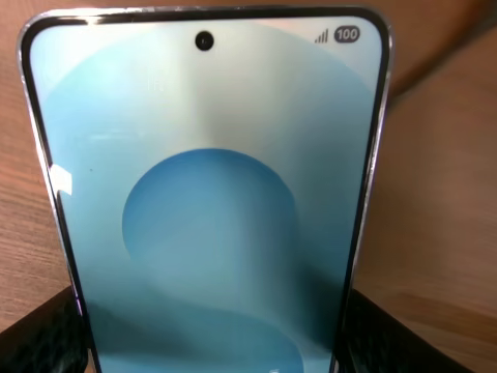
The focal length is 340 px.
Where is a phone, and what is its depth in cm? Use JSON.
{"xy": [207, 107], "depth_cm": 7.0}
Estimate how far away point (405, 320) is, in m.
0.182
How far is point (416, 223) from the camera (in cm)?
16.4
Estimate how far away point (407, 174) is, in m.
0.156
